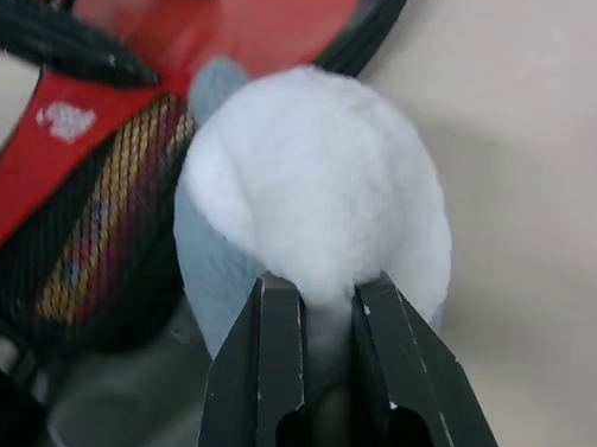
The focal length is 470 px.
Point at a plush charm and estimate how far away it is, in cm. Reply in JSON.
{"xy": [309, 184], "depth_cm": 8.6}
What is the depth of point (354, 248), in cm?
8.0
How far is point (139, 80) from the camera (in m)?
0.175
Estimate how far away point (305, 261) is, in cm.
8.0
